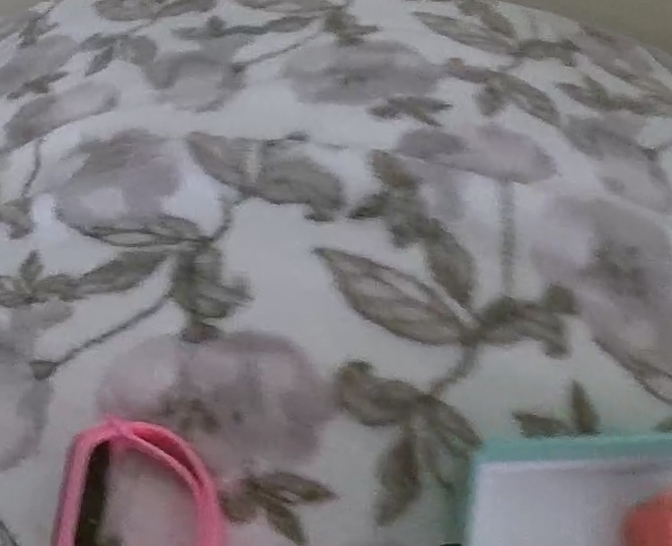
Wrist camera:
the spot at pixel [141, 505] to the spot at pixel [271, 403] dist (inches): 2.1
viewer distance to the spot at pixel [91, 135] (inches): 9.7
closest between the spot at pixel [490, 329] and the spot at pixel [141, 505]: spot at pixel [141, 505]
distance camera to the spot at pixel [193, 461] (inches): 5.9
the spot at pixel [271, 403] depth from viewpoint (inches): 6.8
the spot at pixel [16, 487] distance to camera (inches): 6.1
the spot at pixel [427, 13] distance from lens (inches): 11.9
